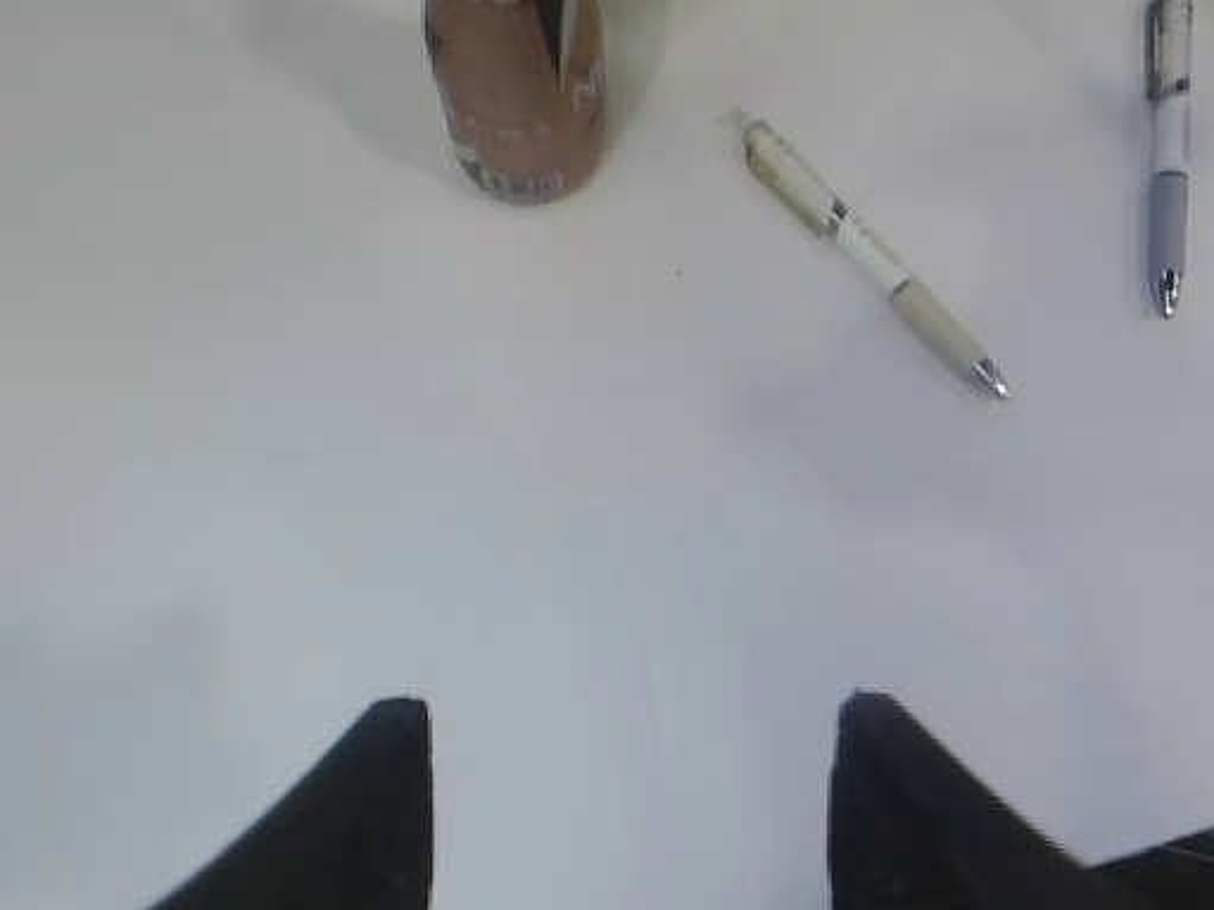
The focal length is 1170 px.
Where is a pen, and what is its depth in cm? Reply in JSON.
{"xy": [775, 160], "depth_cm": 43.2}
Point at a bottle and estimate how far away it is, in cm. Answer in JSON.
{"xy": [509, 10], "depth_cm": 34.0}
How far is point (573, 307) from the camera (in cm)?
42.8
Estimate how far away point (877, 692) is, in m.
0.39
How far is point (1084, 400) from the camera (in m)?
0.41
